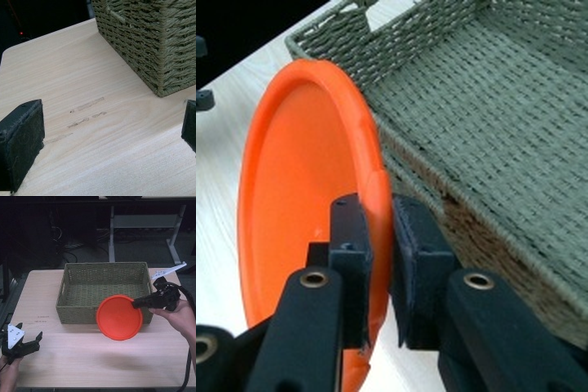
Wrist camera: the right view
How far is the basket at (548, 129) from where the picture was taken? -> 36.2 centimetres
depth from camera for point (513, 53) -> 42.1 centimetres
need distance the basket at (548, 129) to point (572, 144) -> 2.6 centimetres
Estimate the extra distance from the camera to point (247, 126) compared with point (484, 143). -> 9.4 centimetres
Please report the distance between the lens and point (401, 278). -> 8.4 centimetres
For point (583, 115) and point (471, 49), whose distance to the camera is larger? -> point (471, 49)
